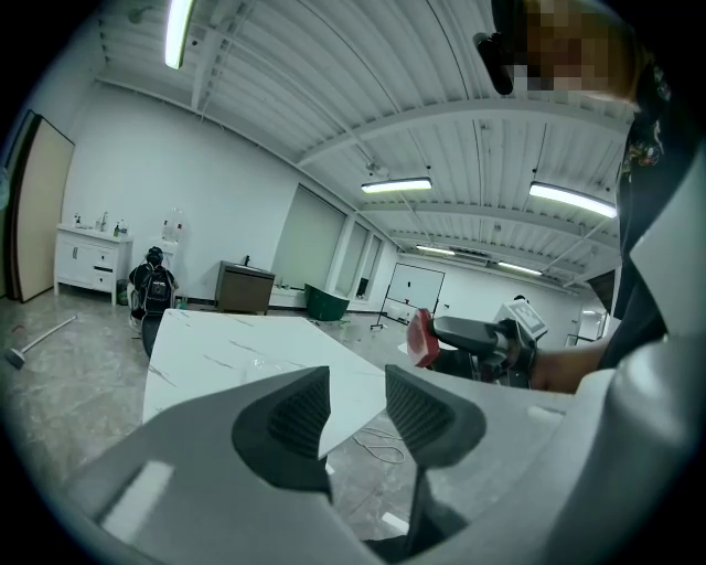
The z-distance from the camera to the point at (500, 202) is 2.10 meters.
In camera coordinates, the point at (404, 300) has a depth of 3.71 meters.
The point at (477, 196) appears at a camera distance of 2.27 meters.
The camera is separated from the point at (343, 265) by 4.44 meters.
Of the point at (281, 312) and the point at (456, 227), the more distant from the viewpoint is the point at (456, 227).
